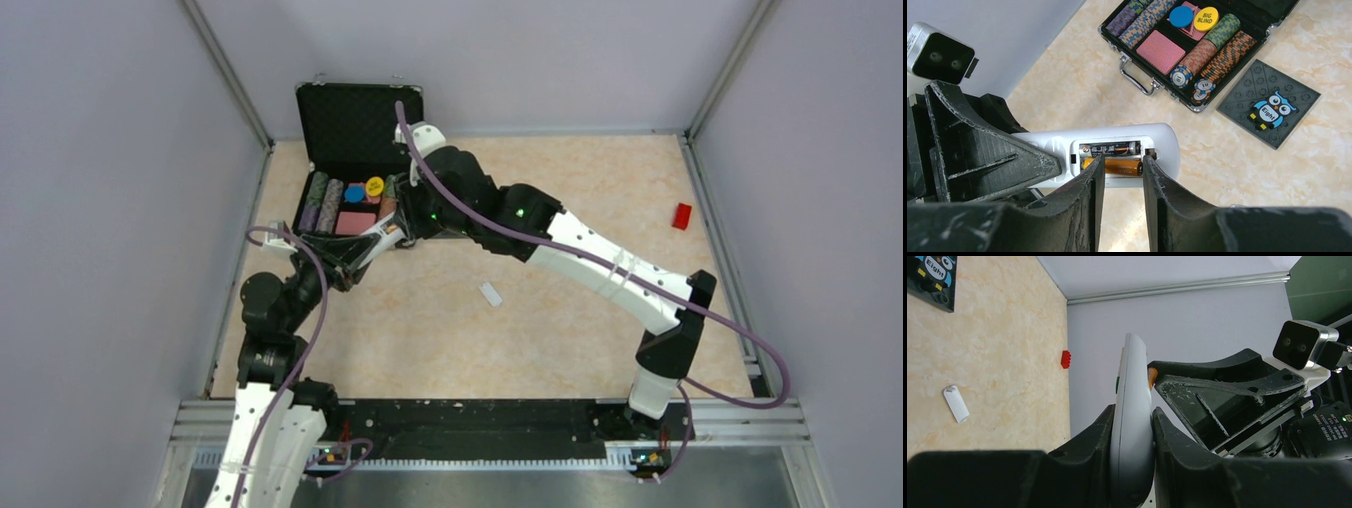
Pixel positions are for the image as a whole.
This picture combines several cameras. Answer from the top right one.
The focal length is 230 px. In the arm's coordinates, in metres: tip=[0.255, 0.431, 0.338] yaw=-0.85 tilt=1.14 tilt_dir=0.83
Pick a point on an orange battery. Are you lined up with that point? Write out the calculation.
Orange battery: pixel (1121, 168)
Going straight down, the gripper lands at: (1124, 159)
Gap right in the picture ≈ -0.002 m
Gap up in the picture ≈ -0.006 m
Picture right, in the arm's axes = (cos(yaw), sin(yaw)) = (cos(-0.85), sin(-0.85)) = (0.660, -0.751)
Picture up, in the arm's axes = (-sin(yaw), cos(yaw)) = (0.751, 0.660)
Move = gap right × picture right + gap up × picture up = -0.002 × (0.660, -0.751) + (-0.006) × (0.751, 0.660) = (-0.006, -0.002) m
Goal = tip + move = (0.255, 0.431) + (-0.006, -0.002) = (0.249, 0.429) m
Length of the move = √((-0.006)² + (-0.002)²) = 0.006 m
Lined up (within 0.02 m)? 0.006 < 0.02, so yes
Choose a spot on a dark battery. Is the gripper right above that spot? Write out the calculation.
Dark battery: pixel (1110, 150)
Going straight down, the gripper lands at: (1124, 159)
Gap right in the picture ≈ -0.010 m
Gap up in the picture ≈ 0.006 m
Picture right, in the arm's axes = (cos(yaw), sin(yaw)) = (cos(-0.85), sin(-0.85)) = (0.660, -0.751)
Picture up, in the arm's axes = (-sin(yaw), cos(yaw)) = (0.751, 0.660)
Move = gap right × picture right + gap up × picture up = -0.010 × (0.660, -0.751) + 0.006 × (0.751, 0.660) = (-0.002, 0.011) m
Goal = tip + move = (0.255, 0.431) + (-0.002, 0.011) = (0.253, 0.442) m
Length of the move = √((-0.002)² + 0.011²) = 0.011 m
Lined up (within 0.02 m)? 0.011 < 0.02, so yes
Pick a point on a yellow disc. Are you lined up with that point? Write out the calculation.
Yellow disc: pixel (1206, 19)
Going straight down, the gripper lands at: (1124, 159)
Gap right in the picture ≈ 0.100 m
Gap up in the picture ≈ 0.313 m
Picture right, in the arm's axes = (cos(yaw), sin(yaw)) = (cos(-0.85), sin(-0.85)) = (0.660, -0.751)
Picture up, in the arm's axes = (-sin(yaw), cos(yaw)) = (0.751, 0.660)
Move = gap right × picture right + gap up × picture up = 0.100 × (0.660, -0.751) + 0.313 × (0.751, 0.660) = (0.301, 0.131) m
Goal = tip + move = (0.255, 0.431) + (0.301, 0.131) = (0.556, 0.562) m
Length of the move = √(0.301² + 0.131²) = 0.328 m
Lined up (within 0.02 m)? 0.328 ≥ 0.02, so no
